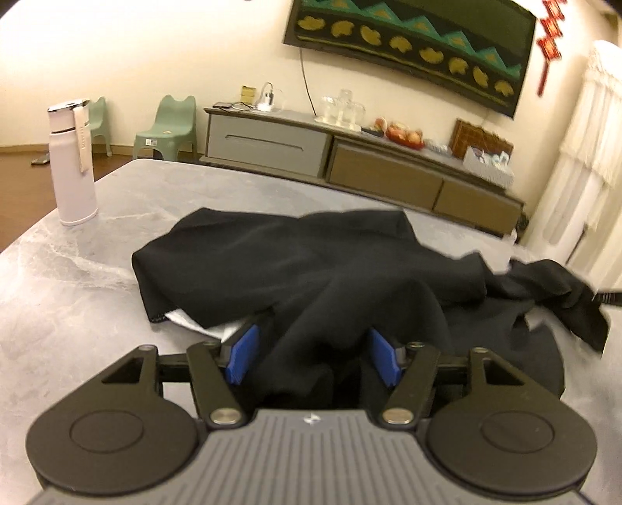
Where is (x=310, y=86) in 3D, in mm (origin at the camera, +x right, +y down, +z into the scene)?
(-13, -1010, 1419)

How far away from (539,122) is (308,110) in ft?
4.984

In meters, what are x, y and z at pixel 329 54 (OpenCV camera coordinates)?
(0.090, -1.169, 1.301)

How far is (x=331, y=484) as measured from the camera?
4.4 centimetres

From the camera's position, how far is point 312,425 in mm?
60

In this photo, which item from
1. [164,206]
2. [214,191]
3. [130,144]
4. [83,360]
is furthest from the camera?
[130,144]

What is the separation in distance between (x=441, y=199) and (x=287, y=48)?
3.885ft

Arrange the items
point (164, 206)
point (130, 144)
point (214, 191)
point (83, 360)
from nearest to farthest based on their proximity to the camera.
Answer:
1. point (83, 360)
2. point (164, 206)
3. point (214, 191)
4. point (130, 144)

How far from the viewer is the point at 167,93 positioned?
1.419 m

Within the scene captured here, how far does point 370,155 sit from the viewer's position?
131.4cm

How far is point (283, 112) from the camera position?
54.44 inches

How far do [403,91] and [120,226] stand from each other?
5.298 feet

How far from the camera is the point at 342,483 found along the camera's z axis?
4.4 cm

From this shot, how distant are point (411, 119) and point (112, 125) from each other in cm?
200.3

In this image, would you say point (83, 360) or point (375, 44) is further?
point (375, 44)

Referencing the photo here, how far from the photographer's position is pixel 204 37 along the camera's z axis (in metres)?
1.226

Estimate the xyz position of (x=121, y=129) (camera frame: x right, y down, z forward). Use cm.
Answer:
(-134.0, -96.1, 154.8)

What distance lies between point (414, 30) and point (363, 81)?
44.3 centimetres

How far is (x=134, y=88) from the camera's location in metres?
1.384

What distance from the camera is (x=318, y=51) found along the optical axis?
4.242 ft

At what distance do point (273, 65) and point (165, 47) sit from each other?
2.373 ft

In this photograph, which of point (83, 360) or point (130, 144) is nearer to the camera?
point (83, 360)
